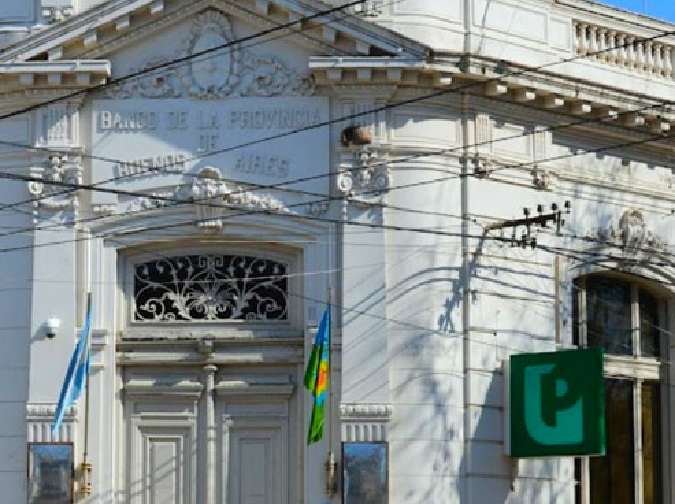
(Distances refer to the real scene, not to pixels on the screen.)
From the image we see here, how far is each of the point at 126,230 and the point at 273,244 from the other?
64.1 inches

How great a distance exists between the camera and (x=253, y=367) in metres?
21.6

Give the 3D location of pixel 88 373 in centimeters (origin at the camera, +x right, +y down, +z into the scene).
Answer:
(-272, 132, 2128)

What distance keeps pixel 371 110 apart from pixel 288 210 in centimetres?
143

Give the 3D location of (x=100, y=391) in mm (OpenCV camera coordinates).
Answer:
(-2588, 1519, 21301)

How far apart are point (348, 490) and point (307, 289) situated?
2281mm

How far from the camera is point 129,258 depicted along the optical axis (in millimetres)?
21833

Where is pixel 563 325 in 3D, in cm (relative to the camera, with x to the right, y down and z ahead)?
(261, 85, 2281)

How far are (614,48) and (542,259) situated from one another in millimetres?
2826

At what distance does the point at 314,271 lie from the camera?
2147 centimetres

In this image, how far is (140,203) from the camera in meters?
21.6

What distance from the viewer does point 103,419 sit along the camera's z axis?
69.8 feet

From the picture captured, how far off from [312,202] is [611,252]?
4.00m

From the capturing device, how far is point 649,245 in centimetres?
2373

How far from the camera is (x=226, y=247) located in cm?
2177

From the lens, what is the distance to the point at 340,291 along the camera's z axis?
21.3 metres

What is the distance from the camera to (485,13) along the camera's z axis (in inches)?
880

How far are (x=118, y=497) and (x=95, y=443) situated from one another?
0.68 metres
